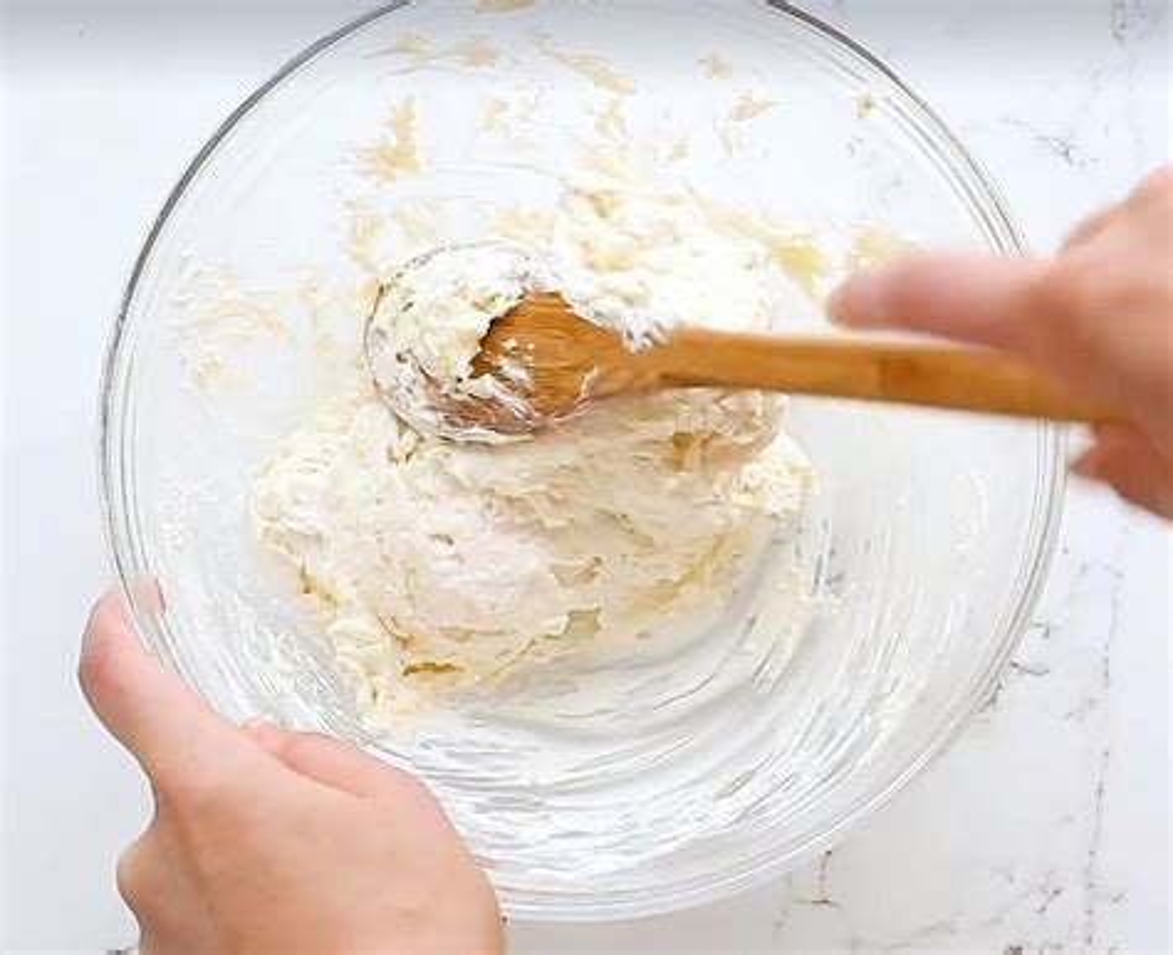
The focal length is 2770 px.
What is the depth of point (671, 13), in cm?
86.7
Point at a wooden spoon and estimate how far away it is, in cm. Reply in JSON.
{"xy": [741, 364], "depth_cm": 72.1}
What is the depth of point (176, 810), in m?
0.751
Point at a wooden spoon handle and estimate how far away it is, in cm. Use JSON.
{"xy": [864, 374], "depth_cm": 69.0}
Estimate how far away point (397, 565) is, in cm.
85.6
